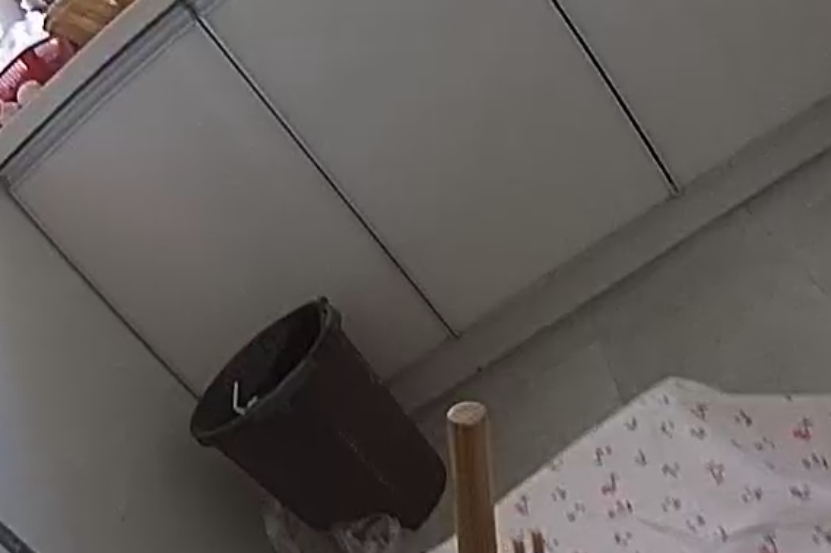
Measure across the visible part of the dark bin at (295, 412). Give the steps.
Actual size ≈ 21.2 cm
Opposite edges: (260, 484), (389, 393)
Apparent size = √((389 - 260)² + (484 - 393)²) = 158 px
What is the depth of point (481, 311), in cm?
138.3
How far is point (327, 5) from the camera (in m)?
1.127
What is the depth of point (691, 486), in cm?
57.5
